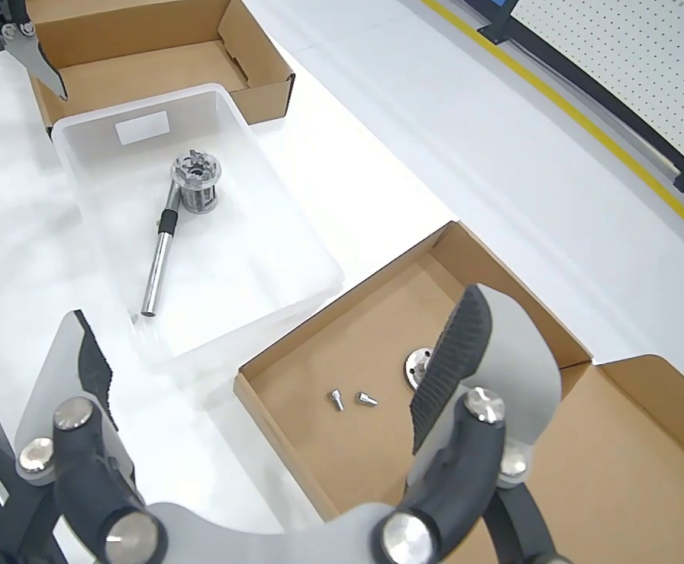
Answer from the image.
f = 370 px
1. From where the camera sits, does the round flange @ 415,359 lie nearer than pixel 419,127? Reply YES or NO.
YES
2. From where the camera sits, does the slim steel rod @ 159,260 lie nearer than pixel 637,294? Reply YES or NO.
YES
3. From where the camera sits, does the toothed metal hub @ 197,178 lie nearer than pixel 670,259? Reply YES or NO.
YES
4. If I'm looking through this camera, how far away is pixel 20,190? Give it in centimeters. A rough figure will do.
The distance between the lens and pixel 20,190 is 38 centimeters.
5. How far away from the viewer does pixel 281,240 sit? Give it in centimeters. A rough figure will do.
The camera sees pixel 281,240 at a depth of 44 centimeters.
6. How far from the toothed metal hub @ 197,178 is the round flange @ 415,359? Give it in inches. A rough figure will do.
The 3D distance between the round flange @ 415,359 and the toothed metal hub @ 197,178 comes to 13 inches.
